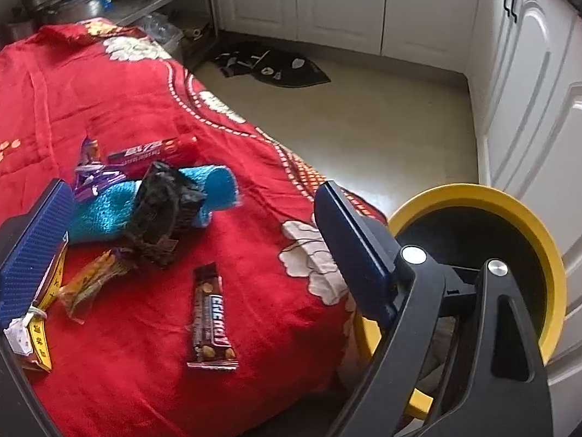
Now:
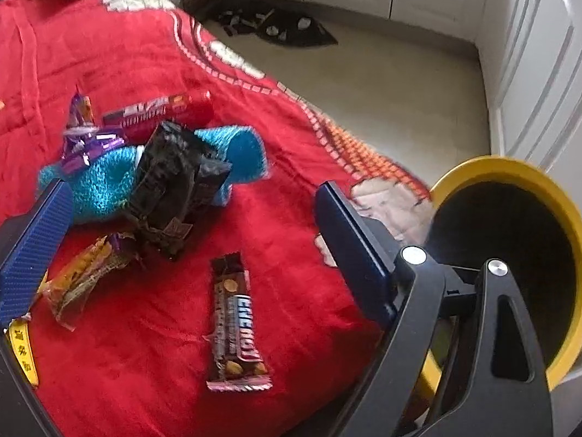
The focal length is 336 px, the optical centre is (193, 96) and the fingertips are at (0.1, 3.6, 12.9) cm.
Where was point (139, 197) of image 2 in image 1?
[136, 220]
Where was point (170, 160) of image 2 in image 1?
[160, 191]
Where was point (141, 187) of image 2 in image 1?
[138, 212]
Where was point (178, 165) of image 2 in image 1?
[166, 195]
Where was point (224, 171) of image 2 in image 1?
[201, 199]
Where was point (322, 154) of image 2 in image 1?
[290, 187]
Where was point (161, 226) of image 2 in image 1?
[153, 241]
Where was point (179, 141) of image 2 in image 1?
[167, 176]
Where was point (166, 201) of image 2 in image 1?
[157, 222]
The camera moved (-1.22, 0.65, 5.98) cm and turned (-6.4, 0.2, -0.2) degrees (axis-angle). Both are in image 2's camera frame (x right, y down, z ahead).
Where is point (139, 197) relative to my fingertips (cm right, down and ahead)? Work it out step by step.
In image 1: (136, 220)
Lens distortion: too large to triangulate
Depth ~ 18.9 cm
Right of the camera ~ -3.2 cm
Down from the camera ~ 6.0 cm
Offset = (right, down, depth) - fingertips = (-3.2, 6.0, 18.9) - (0.1, 3.6, 12.9) = (-3.3, 2.4, 6.0) cm
Is that point where the fingertips would close? no
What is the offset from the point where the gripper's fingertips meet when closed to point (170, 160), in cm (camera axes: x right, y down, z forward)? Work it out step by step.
In image 1: (160, 191)
Lens distortion: small
Corrected for the turn = (160, 191) rotated by (6.4, -0.2, 0.2) degrees = (159, 151)
Shift in x = 159 - 170 = -11 px
Pixels from centre = 159 - 193 = -34 px
Depth = (focal length * move right - pixels from centre * move ahead) / shift = (336 * (-1.22) - (-34) * 5.98) / (-11) = (-409.92 - (-203.32)) / (-11) = -206.6 / (-11) = 18.8 cm
Right of the camera = (x - centre x) * depth / focal length = (170 - 193) * 18.8 / 336 = -1.3 cm
Down from the camera = (y - centre y) * depth / focal length = (160 - 96) * 18.8 / 336 = 3.6 cm
Offset = (right, down, depth) - fingertips = (-1.3, 3.6, 18.8) - (0.1, 3.6, 12.9) = (-1.4, 0.0, 5.9) cm
Is that point where the fingertips would close? no
